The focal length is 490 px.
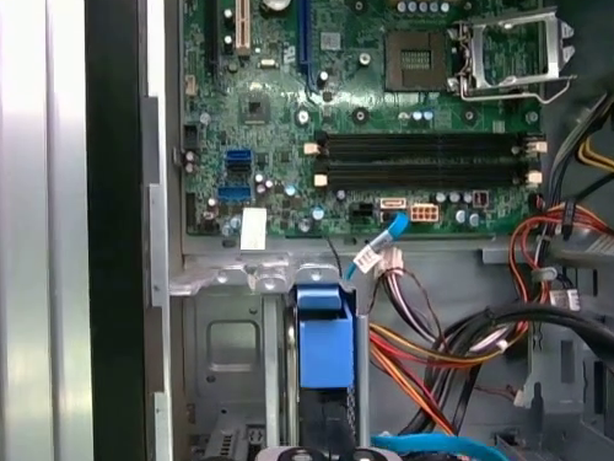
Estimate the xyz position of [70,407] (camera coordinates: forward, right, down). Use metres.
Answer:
(0.337, -0.169, 0.126)

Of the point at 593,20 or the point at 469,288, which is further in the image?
the point at 469,288

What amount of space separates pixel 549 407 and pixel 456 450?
10.5 centimetres

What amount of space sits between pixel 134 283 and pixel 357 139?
0.658ft

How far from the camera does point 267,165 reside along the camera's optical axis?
0.327m

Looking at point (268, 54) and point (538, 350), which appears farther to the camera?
point (268, 54)

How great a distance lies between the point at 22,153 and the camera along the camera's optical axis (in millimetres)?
336

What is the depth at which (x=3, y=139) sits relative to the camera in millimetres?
335

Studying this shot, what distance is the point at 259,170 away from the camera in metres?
0.326

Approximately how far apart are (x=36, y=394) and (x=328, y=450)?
0.964 feet

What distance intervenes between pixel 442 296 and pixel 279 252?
12.0 cm

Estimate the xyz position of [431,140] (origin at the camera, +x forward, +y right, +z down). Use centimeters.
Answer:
(33.0, 8.4, -6.0)

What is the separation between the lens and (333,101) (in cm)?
33.1

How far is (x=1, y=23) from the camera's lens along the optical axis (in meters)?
0.334

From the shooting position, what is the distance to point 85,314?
33.8 centimetres

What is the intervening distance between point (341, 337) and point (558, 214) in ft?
0.638

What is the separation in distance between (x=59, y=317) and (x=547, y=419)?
0.349 meters

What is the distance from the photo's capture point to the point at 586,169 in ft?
1.154

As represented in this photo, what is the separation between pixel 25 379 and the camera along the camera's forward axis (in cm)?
33.5

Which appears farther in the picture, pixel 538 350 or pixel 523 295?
pixel 523 295

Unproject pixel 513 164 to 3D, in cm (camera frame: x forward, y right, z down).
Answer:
(33.2, 14.0, -4.5)
